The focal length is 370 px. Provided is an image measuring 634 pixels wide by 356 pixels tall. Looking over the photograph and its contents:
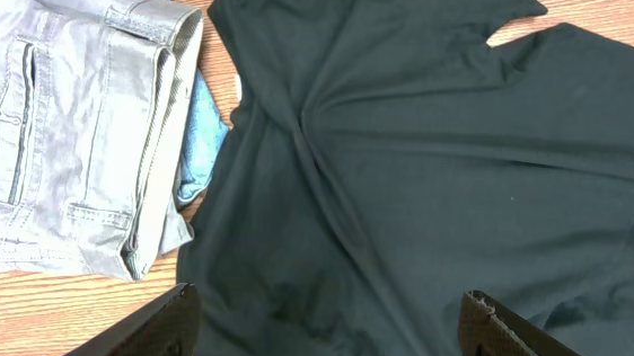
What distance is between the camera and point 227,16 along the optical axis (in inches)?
14.78

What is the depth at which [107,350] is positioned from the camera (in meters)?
0.062

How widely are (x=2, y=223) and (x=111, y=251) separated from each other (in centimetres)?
9.8

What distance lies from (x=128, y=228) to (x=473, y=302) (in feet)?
0.903

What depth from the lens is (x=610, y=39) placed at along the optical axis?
347 mm

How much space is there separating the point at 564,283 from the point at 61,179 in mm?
457

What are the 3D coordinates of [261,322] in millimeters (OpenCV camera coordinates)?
(-55, 145, 369)

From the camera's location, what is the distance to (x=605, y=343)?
0.344 metres

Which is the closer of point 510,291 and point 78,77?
point 78,77

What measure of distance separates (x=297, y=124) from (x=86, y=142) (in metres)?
0.179

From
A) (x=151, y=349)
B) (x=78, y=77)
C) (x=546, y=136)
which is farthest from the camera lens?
(x=546, y=136)

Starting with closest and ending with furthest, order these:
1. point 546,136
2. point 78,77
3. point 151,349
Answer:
point 151,349
point 78,77
point 546,136

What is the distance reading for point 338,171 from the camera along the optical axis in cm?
36.5

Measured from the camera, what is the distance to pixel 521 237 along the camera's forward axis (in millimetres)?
351

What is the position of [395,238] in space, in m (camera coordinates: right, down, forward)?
(0.078, 0.059, 0.360)

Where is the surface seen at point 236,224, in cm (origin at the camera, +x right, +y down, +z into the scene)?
(-8.0, 4.7, 37.2)

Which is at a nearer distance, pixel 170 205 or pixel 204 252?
pixel 170 205

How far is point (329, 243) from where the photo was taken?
36.5 centimetres

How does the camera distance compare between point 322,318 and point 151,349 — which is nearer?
point 151,349

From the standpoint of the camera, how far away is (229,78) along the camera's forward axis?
1.229ft

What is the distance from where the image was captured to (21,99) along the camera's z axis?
0.289m

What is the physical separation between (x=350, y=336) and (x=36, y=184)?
306 mm

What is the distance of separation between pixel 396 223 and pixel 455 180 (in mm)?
72
